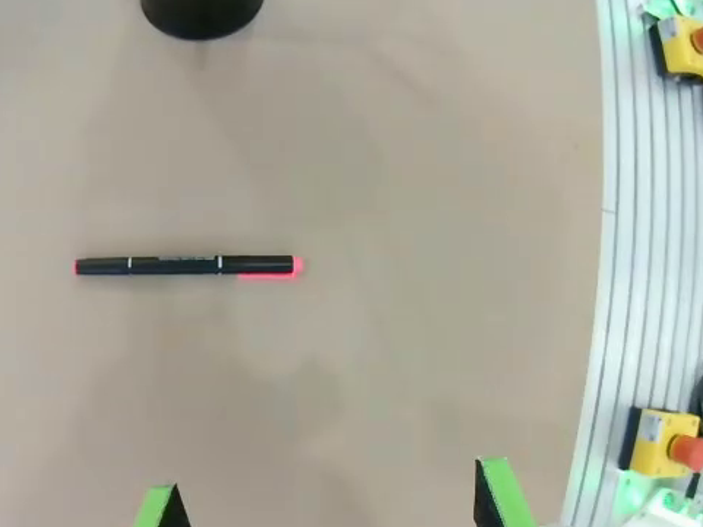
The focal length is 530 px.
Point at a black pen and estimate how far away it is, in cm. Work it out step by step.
Location: (247, 267)
Edges: (75, 267), (301, 267)
Span in the image = 301 − 75 = 226 px
Actual span ≈ 13.4 cm
Distance from the camera = focal length × actual span / span in the image = 530 × 13.4 / 226 = 31.4 cm
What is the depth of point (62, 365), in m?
0.292
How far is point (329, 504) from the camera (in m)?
0.336
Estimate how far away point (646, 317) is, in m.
0.546
